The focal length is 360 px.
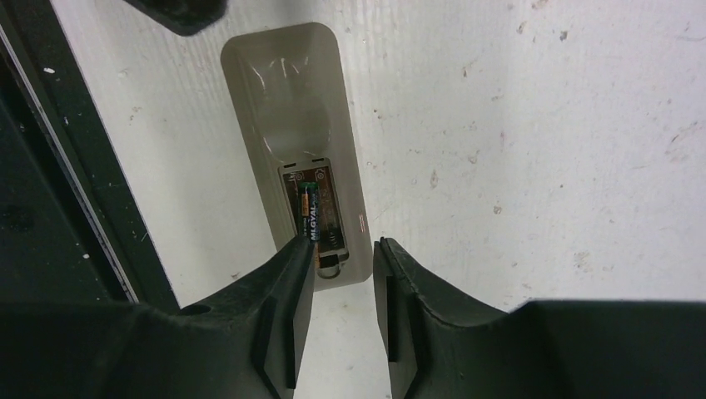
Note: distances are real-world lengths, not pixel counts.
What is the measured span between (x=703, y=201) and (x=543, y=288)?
109 mm

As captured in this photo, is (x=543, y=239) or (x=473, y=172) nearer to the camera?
(x=473, y=172)

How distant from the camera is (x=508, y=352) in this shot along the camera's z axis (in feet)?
0.126

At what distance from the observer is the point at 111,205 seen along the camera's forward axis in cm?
18.7

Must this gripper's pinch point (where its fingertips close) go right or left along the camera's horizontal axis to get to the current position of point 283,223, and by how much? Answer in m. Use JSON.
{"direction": "left", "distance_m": 0.029}

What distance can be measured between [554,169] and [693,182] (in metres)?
0.094

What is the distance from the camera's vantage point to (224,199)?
18.9 centimetres

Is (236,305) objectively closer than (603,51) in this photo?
Yes

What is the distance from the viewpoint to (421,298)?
0.271ft

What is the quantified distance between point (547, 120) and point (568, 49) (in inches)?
1.39

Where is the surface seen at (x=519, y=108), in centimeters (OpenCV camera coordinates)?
(8.7, -4.7, 18.5)

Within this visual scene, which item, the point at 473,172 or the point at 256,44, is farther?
the point at 473,172

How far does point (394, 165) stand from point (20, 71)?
176 mm

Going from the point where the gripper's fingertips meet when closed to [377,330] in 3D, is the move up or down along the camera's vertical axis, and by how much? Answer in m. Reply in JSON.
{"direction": "down", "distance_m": 0.069}

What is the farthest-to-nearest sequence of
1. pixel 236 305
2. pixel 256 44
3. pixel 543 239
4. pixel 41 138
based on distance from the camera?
1. pixel 543 239
2. pixel 41 138
3. pixel 256 44
4. pixel 236 305

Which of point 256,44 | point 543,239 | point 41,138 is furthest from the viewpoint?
point 543,239

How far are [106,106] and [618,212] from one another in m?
0.286

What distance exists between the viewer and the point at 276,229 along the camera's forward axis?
18.1 cm

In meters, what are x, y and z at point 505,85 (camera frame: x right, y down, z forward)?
(0.077, -0.057, 0.179)

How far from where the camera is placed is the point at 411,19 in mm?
162

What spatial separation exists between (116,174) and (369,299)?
0.157m

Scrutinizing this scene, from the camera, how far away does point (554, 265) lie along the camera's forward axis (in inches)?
9.11

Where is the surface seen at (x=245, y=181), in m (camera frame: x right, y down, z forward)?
(-0.054, -0.009, 0.186)

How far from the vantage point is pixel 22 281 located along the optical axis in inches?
7.71

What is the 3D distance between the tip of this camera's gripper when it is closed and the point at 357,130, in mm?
62

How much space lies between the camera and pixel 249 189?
188mm

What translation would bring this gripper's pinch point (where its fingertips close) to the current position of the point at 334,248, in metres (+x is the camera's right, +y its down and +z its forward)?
(-0.005, 0.007, 0.034)
